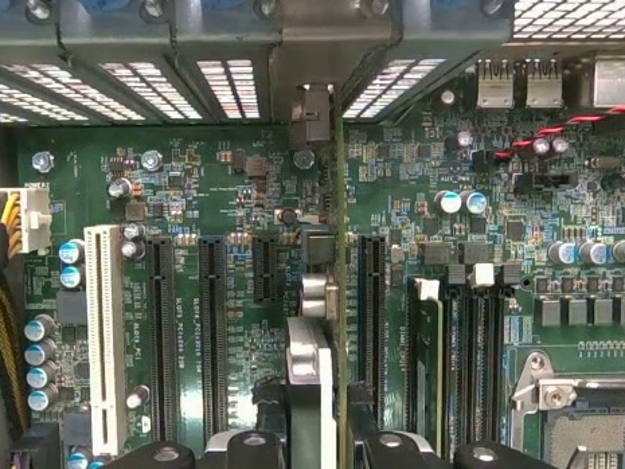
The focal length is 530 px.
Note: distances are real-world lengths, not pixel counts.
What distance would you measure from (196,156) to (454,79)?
0.330ft

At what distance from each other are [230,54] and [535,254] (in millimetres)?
158

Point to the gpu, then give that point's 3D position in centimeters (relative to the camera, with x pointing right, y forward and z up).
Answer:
(312,356), at (0.0, 14.0, -3.2)

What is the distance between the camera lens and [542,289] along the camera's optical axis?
8.47 inches

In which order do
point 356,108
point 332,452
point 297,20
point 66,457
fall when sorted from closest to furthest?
point 297,20 → point 332,452 → point 356,108 → point 66,457

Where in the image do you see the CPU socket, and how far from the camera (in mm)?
(609,425), 219 mm

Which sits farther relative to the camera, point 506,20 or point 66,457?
point 66,457

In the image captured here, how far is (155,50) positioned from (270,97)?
5.5 cm

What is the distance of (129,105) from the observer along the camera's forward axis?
0.522 feet

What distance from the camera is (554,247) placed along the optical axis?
8.42 inches

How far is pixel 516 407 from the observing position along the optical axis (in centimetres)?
21.7

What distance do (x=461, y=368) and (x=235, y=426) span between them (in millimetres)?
93

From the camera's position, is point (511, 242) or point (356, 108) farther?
point (511, 242)

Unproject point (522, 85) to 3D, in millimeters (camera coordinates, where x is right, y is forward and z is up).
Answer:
(76, 196, 54)

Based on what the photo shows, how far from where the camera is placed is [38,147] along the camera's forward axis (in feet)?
0.65

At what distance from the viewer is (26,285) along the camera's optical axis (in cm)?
20.0

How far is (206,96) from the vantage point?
14.7cm

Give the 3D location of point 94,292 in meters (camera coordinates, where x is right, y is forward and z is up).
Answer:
(-0.081, 0.191, -0.021)

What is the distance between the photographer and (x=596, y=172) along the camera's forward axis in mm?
214
